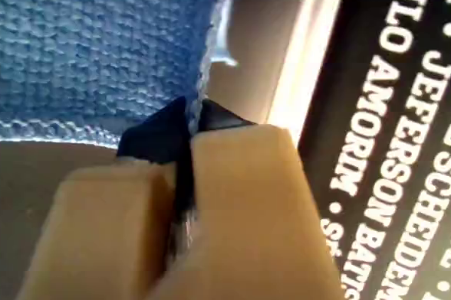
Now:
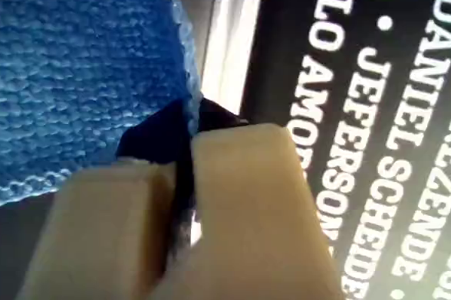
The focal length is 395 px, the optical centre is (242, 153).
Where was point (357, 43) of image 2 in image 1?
[423, 46]
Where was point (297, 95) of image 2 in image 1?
[364, 90]
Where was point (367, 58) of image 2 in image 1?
[431, 60]
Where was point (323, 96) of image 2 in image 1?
[388, 93]
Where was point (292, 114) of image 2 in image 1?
[358, 107]
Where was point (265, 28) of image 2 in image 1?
[341, 30]
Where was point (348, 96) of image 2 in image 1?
[411, 94]
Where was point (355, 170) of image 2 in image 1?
[412, 162]
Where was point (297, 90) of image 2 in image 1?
[365, 86]
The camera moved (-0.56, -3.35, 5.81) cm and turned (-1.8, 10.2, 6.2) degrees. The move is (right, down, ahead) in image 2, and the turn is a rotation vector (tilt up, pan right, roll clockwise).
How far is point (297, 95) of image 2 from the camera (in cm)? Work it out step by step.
In image 1: (364, 90)
Lens distortion: small
Corrected for the turn = (364, 90) rotated by (1.8, -10.2, -6.2) degrees = (283, 71)
Shift in y = 71 − 95 = -24 px
Pixels from centre = 71 − 153 = -82 px
Depth = (focal length × move down − pixels from centre × move ahead) / shift = (395 × (-3.35) − (-82) × 5.81) / (-24) = (-1323.25 − (-476.42)) / (-24) = -846.83 / (-24) = 35.3 cm
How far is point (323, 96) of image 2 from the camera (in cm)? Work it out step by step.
In image 1: (388, 93)
Lens distortion: small
Corrected for the turn = (388, 93) rotated by (1.8, -10.2, -6.2) degrees = (305, 72)
Shift in y = 72 − 96 = -24 px
Pixels from centre = 72 − 153 = -81 px
Depth = (focal length × move down − pixels from centre × move ahead) / shift = (395 × (-3.35) − (-81) × 5.81) / (-24) = (-1323.25 − (-470.61)) / (-24) = -852.64 / (-24) = 35.5 cm
